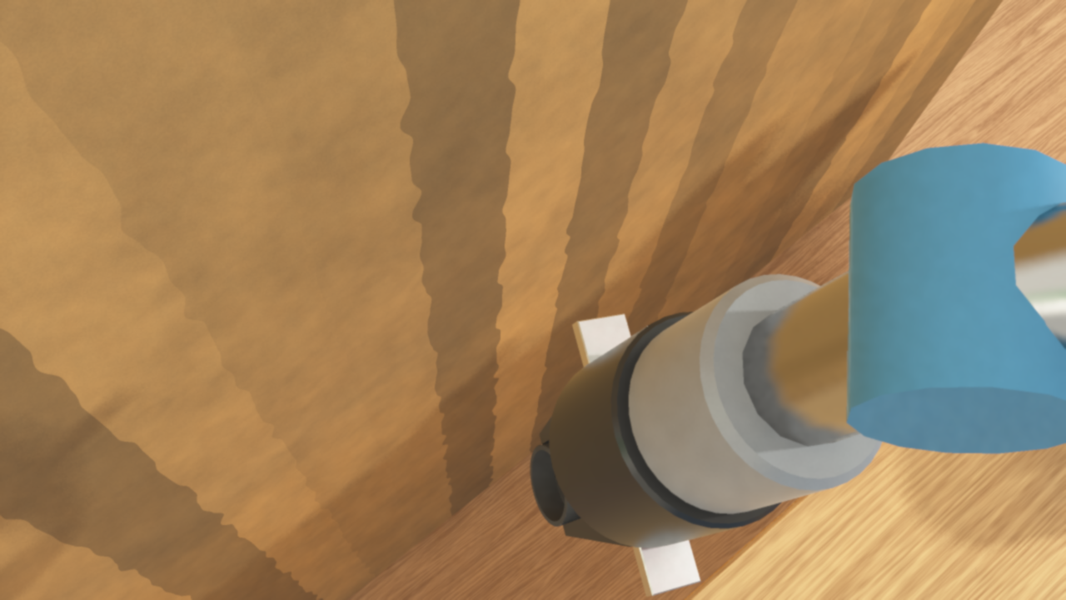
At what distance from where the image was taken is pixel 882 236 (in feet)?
0.89

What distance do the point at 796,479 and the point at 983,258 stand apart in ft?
0.33

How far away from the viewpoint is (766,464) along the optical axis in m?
0.33

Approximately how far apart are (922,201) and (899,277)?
0.02 metres

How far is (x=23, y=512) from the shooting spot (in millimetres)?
514

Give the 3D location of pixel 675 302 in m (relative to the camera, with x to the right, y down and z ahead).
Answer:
(0.158, 0.002, 1.227)

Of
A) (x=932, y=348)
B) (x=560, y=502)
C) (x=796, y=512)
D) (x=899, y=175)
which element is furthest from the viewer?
(x=796, y=512)

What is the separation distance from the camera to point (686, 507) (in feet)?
1.22

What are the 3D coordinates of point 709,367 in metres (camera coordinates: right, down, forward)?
(0.052, 0.020, 0.330)

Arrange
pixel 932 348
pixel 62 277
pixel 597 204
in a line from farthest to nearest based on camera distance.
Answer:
pixel 597 204
pixel 62 277
pixel 932 348

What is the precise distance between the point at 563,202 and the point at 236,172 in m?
0.31

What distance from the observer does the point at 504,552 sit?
1315mm

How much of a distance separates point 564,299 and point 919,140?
86.3 cm

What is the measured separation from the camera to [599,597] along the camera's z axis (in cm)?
130.1

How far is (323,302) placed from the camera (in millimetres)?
561

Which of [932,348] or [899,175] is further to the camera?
[899,175]

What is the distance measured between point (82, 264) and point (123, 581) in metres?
0.37

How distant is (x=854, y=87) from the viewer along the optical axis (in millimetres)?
997

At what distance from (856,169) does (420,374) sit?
0.78 meters

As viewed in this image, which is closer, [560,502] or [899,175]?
[899,175]

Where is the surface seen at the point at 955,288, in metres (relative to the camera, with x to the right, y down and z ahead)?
(0.096, -0.003, 0.253)

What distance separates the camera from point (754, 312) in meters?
0.34

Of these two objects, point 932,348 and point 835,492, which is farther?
point 835,492
